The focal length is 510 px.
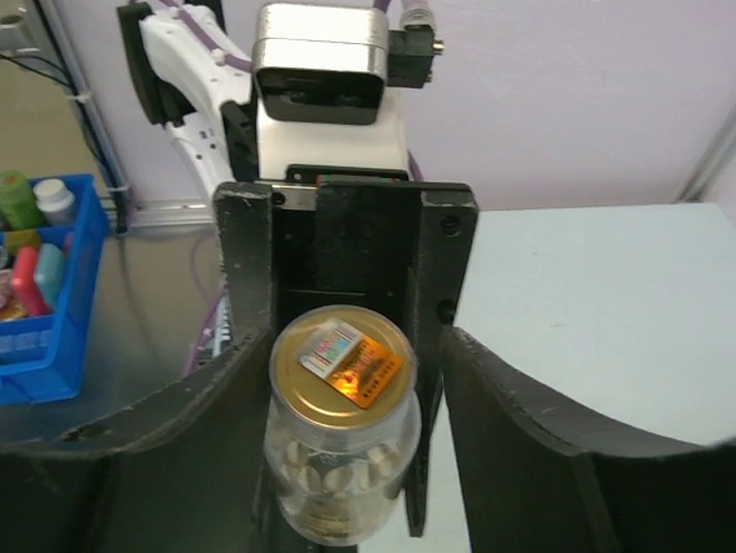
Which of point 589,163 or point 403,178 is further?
point 589,163

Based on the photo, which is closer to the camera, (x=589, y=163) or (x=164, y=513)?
(x=164, y=513)

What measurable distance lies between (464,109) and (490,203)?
208 mm

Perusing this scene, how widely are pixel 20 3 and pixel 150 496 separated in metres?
0.739

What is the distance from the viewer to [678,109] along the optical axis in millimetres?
830

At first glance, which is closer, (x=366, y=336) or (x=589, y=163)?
(x=366, y=336)

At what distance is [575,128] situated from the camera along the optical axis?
835mm

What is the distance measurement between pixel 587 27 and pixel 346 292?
68.3 centimetres

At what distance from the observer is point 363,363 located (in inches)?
5.49

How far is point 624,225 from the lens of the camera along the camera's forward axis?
0.875 m

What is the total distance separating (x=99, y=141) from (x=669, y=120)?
90.2cm

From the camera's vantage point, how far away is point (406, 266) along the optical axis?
214 millimetres

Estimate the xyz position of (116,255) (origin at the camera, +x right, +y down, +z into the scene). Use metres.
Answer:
(-0.397, -0.033, 0.792)

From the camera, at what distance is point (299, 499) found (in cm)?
16.1

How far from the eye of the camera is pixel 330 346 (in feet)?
0.469

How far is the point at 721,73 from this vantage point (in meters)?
0.790

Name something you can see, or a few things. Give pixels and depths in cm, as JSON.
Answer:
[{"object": "gold lid", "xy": [338, 366], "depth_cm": 13.9}]

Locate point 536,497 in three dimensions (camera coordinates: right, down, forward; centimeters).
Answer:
(2.4, 3.1, 7.1)
